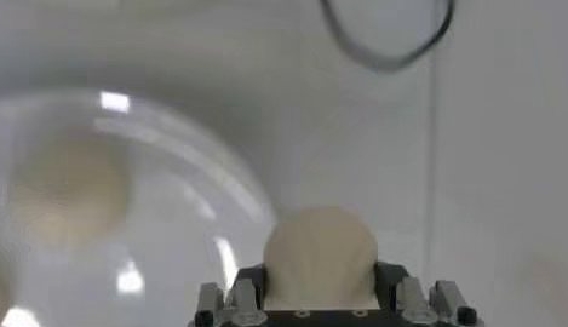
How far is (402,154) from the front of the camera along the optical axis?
16.37 inches

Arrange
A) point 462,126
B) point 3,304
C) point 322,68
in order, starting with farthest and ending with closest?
point 462,126, point 322,68, point 3,304

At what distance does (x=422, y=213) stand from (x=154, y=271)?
0.896 ft

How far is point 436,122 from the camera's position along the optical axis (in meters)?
0.428

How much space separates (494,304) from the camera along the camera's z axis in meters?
0.442

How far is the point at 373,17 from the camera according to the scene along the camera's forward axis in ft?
1.350

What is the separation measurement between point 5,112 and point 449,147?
0.408 meters

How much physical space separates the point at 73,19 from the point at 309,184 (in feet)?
0.797

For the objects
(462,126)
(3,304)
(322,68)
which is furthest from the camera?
(462,126)

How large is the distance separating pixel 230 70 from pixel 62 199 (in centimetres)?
17.6

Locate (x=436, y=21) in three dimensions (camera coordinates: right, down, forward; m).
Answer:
(0.166, -0.154, 0.432)

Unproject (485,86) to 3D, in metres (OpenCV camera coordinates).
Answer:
(0.231, -0.088, 0.449)

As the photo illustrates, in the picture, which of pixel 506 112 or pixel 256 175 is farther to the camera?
pixel 506 112

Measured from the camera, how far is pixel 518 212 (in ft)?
1.500

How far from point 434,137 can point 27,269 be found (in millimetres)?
395

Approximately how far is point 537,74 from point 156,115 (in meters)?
0.441

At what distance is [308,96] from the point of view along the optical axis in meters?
0.389

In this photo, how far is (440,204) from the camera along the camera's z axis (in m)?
0.424

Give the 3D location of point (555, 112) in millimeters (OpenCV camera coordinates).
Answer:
(338, -64, 480)

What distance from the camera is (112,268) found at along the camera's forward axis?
331 millimetres

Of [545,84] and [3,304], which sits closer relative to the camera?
[3,304]

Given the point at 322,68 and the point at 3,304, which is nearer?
the point at 3,304

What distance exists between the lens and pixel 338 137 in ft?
1.299
